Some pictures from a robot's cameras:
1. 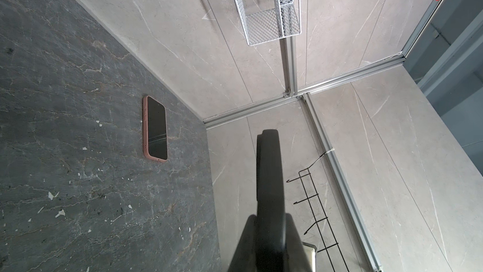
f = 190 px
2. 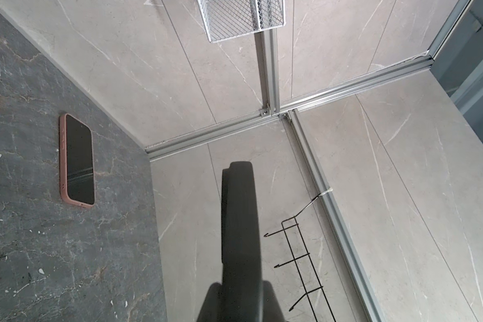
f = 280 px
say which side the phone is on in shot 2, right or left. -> Left.
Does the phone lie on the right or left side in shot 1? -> Left.
